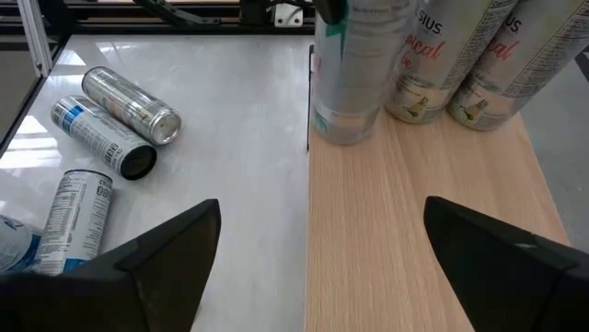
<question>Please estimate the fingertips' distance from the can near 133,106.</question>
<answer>15.6 inches</answer>
